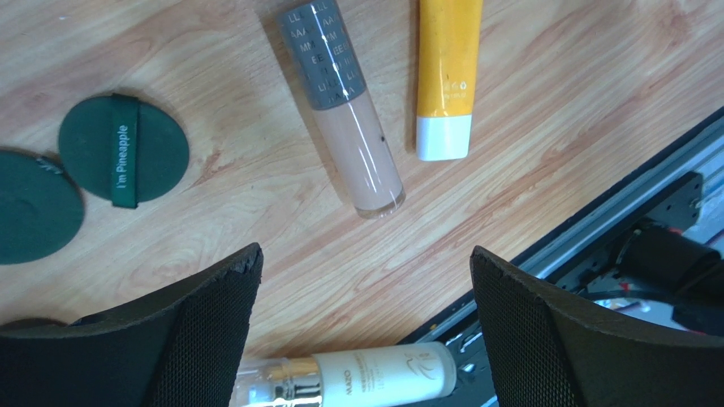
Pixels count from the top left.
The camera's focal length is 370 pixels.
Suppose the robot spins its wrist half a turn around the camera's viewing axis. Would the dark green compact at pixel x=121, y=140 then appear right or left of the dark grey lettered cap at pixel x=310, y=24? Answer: right
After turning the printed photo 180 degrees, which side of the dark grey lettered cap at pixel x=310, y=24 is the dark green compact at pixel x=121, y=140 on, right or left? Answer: right
